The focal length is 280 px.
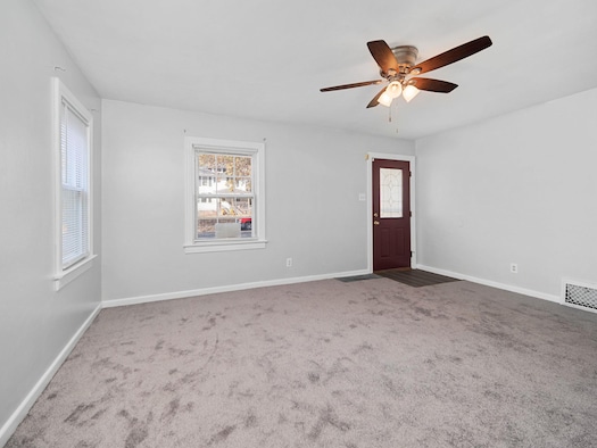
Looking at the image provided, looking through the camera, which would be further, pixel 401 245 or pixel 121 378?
pixel 401 245

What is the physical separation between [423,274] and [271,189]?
10.4 feet

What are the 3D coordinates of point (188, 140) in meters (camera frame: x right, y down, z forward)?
(-1.53, -1.16, 3.72)

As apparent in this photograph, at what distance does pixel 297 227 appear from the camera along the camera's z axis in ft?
15.0

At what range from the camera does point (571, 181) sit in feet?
11.5

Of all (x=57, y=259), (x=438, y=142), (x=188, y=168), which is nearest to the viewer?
(x=57, y=259)

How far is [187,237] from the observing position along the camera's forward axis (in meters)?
3.78

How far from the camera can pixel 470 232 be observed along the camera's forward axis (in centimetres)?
468

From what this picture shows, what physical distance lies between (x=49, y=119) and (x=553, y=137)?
17.5 feet

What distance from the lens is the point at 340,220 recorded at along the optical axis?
4.92 m

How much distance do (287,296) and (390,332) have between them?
1.52 meters

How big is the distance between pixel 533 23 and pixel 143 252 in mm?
4461

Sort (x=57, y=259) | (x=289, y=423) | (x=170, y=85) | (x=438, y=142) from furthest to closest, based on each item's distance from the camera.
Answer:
(x=438, y=142), (x=170, y=85), (x=57, y=259), (x=289, y=423)

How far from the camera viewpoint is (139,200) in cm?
354

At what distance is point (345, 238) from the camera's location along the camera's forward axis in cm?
498

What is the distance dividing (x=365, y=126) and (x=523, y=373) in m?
3.71

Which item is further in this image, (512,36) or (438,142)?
(438,142)

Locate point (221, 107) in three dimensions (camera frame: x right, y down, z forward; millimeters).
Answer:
(-1047, -1578, 3630)

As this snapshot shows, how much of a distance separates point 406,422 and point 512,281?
11.6 feet

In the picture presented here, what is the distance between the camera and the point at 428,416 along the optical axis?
171cm

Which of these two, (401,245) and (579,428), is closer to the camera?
(579,428)

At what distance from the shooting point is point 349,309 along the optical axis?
11.3 ft

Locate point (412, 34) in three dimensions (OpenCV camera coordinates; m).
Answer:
(0.87, -1.47, 2.10)
